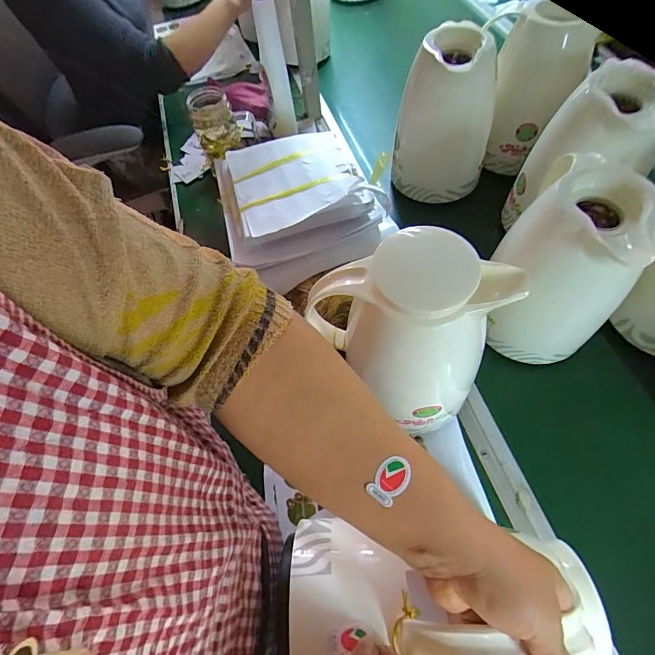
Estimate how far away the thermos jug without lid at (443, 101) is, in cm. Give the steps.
Edges: (464, 20), (427, 204)
Physical size ≈ 30.2 cm
Apparent size = √((464 - 427)² + (204 - 20)²) = 188 px
Focal length ≈ 390 px
Distance = focal length × physical size / apparent size = 390 × 30.2 / 188 = 62.6 cm
